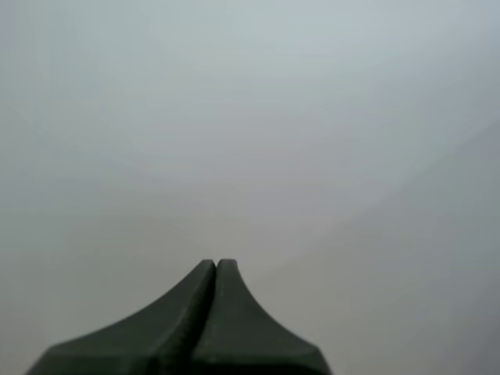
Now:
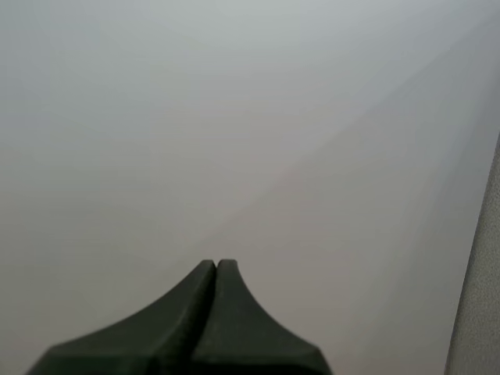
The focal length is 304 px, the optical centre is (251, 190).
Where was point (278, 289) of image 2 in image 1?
[345, 325]
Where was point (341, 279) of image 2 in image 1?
[414, 322]
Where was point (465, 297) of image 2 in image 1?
out of view
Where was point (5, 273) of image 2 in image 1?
[97, 281]
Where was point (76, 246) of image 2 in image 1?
[157, 263]
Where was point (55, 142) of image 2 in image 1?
[149, 168]
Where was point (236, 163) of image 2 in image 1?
[311, 194]
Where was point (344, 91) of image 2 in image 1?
[428, 126]
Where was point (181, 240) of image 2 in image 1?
[252, 265]
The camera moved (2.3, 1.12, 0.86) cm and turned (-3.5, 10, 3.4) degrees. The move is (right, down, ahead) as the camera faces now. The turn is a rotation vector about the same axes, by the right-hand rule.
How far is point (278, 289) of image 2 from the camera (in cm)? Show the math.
Same point in image 1: (345, 325)
Lens distortion: small
With the camera's turn undone = (345, 325) rotated by (3.5, -10, -3.4) degrees = (295, 295)
Parallax in x = 295 − 278 = 17 px
Pixels from centre = 295 − 251 = 44 px
Depth = (focal length × move right − pixels from centre × move ahead) / parallax = (304 × 2.3 − 44 × 0.86) / 17 = (699.2 − 37.84) / 17 = 661.36 / 17 = 38.9 cm
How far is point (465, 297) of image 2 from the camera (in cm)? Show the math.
Same point in image 1: out of view, so can't triangulate
Depth ≈ 43.9 cm
